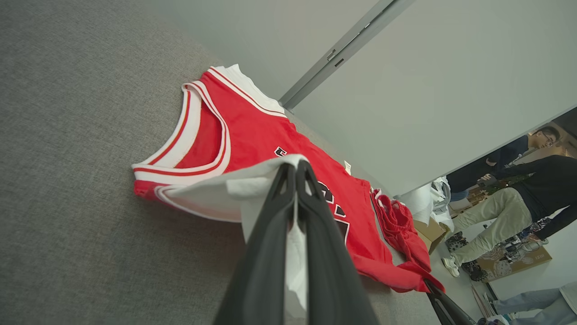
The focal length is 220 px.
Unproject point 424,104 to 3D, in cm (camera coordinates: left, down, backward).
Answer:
(-52.7, -21.0, -84.1)

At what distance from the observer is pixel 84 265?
131 millimetres

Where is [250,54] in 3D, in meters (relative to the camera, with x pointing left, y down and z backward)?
(0.108, -0.314, -0.664)

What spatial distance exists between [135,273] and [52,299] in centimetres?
4.2

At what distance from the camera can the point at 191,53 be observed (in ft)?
1.07

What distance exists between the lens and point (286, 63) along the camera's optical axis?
2.284ft

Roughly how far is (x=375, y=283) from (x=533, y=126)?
117.1cm

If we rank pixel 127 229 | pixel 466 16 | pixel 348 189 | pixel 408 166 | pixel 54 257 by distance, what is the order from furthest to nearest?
1. pixel 408 166
2. pixel 466 16
3. pixel 348 189
4. pixel 127 229
5. pixel 54 257

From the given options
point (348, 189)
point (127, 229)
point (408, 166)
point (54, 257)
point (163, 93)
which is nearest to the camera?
point (54, 257)

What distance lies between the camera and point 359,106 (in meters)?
0.84

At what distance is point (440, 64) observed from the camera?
0.73 metres

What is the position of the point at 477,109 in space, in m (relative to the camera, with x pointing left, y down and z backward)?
(-0.762, -0.202, -0.861)

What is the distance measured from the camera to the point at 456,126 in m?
0.92

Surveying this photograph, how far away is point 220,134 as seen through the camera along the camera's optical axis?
26.0cm

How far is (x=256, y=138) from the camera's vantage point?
1.009ft

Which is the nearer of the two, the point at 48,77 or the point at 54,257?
the point at 54,257

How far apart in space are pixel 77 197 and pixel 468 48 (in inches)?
38.75

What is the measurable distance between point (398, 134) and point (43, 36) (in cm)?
102.5

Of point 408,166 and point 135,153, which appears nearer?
point 135,153

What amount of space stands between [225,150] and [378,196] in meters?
0.40

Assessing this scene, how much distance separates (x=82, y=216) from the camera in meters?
0.14

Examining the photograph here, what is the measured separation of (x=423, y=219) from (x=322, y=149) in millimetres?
1096

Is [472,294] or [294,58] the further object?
[472,294]
